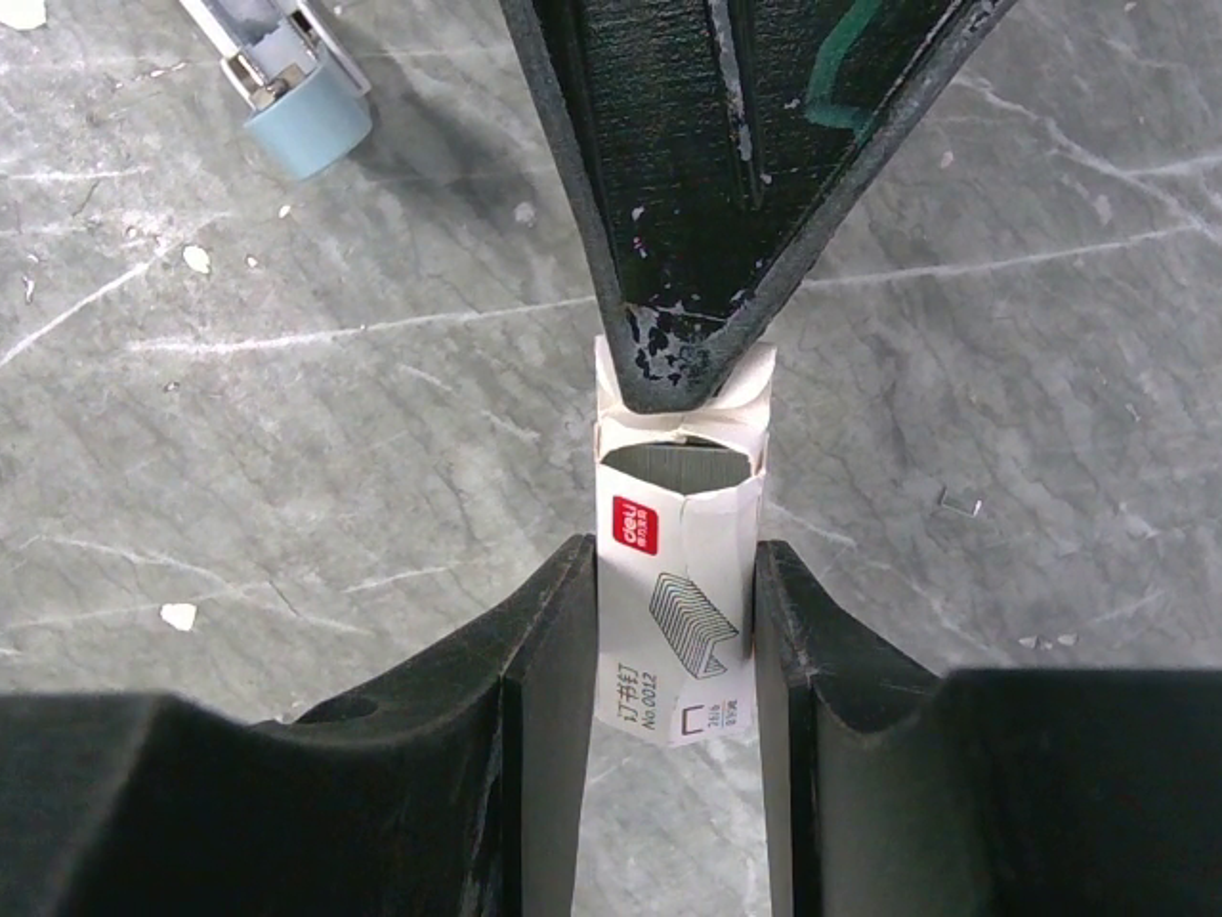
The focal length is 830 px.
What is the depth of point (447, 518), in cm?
25.5
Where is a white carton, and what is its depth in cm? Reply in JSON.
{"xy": [678, 459], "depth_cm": 12.5}
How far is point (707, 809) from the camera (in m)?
0.28
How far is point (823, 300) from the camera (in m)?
0.26
